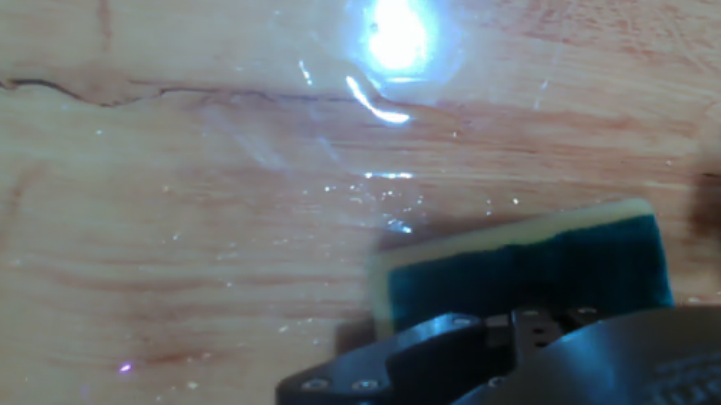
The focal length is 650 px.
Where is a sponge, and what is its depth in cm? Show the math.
Pixel: (576, 259)
Edges: (371, 296), (662, 251)
Apparent size = √((662 - 371)² + (296 - 251)²) = 294 px
Actual size ≈ 10.0 cm
Distance = focal length × actual size / apparent size = 650 × 10.0 / 294 = 22.1 cm
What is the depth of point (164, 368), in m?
0.228
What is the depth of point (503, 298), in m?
0.205
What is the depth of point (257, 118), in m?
0.227
